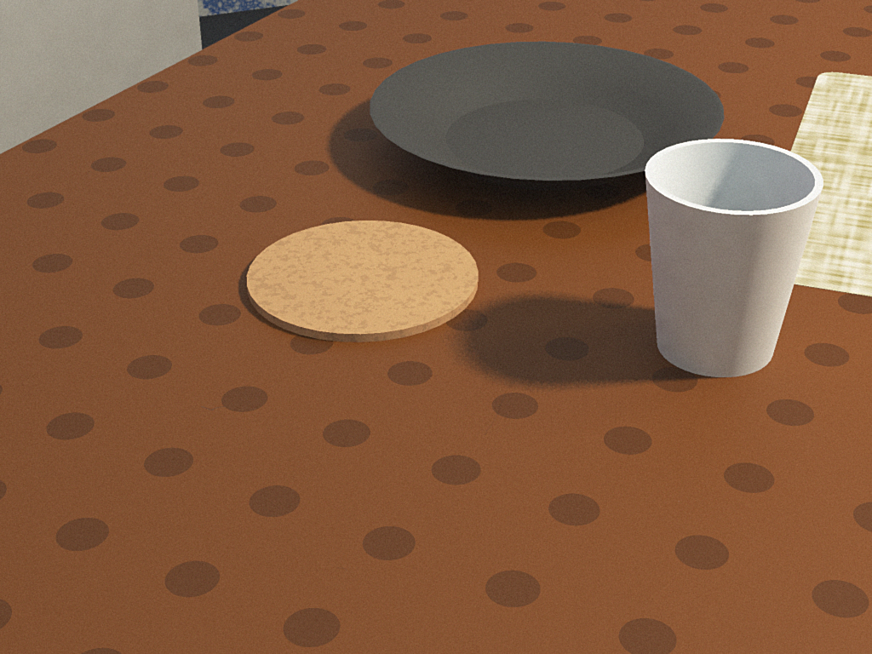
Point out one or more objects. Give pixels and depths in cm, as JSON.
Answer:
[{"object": "coaster", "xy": [362, 281], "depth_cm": 65.0}]

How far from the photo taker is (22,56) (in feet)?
5.425

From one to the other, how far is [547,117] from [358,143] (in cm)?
10.5

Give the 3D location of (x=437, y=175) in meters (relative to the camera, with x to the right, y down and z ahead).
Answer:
(0.001, -0.077, 0.751)

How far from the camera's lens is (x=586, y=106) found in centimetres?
81.6

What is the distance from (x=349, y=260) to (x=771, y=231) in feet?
0.667

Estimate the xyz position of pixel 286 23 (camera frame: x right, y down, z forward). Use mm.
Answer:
(-96, -195, 946)

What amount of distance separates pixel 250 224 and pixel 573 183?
15.8 cm

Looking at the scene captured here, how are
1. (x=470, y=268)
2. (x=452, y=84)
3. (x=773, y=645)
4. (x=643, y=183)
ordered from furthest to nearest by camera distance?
(x=452, y=84) > (x=643, y=183) > (x=470, y=268) > (x=773, y=645)

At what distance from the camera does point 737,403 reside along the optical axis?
22.60 inches

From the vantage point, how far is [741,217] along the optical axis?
0.541m

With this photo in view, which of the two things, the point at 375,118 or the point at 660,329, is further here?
the point at 375,118

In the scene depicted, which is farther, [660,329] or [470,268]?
[470,268]

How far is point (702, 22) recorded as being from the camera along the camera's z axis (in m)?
0.943

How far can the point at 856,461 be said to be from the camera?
541 millimetres

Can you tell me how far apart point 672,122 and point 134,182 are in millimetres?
282

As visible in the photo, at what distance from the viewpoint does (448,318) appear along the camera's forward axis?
628mm

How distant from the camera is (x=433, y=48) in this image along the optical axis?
90.7 centimetres
